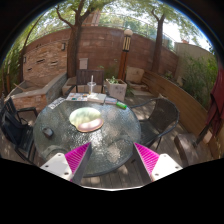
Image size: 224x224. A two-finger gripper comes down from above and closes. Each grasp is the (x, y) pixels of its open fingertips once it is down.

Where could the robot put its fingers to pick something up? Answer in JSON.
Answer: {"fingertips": [[46, 138], [52, 128]]}

